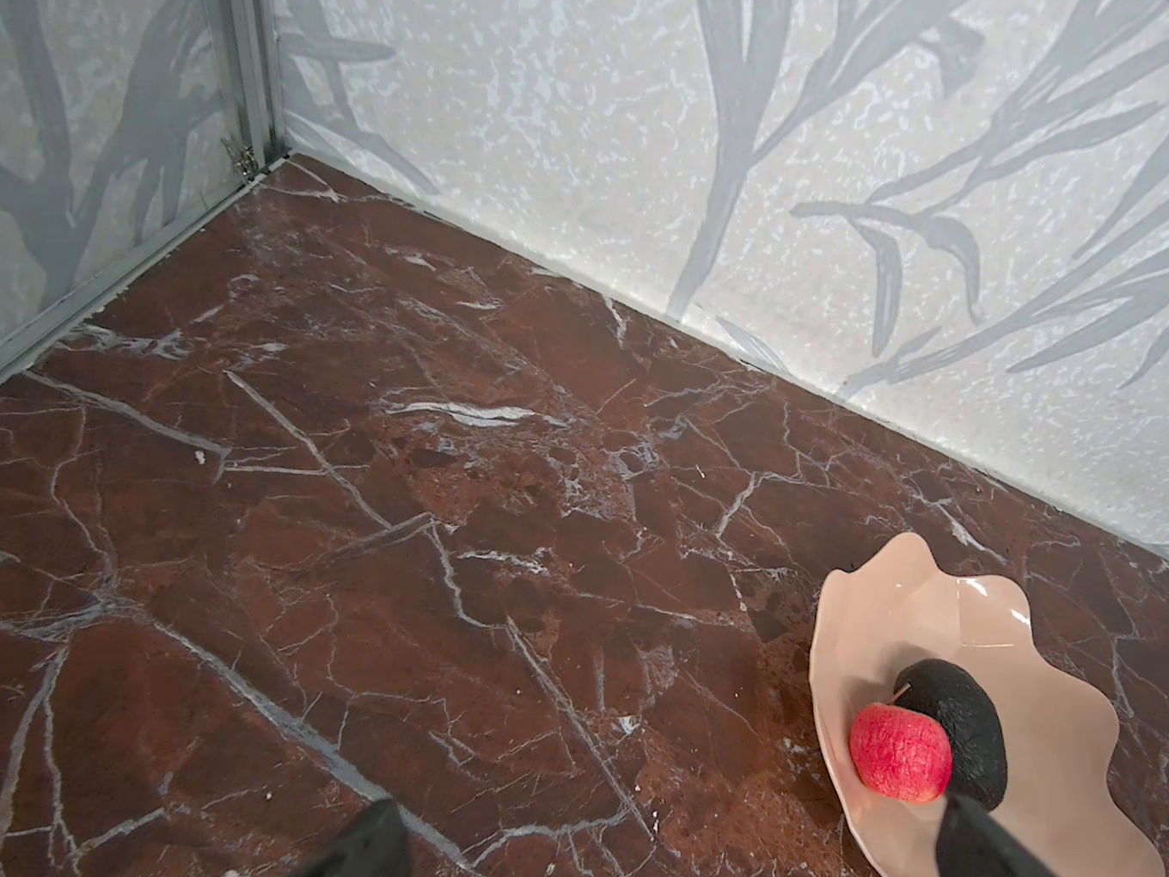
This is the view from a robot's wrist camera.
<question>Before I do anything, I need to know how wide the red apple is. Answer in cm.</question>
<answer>I'd estimate 6.0 centimetres.</answer>
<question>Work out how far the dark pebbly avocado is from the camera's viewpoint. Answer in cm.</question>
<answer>That's 37.1 centimetres.</answer>
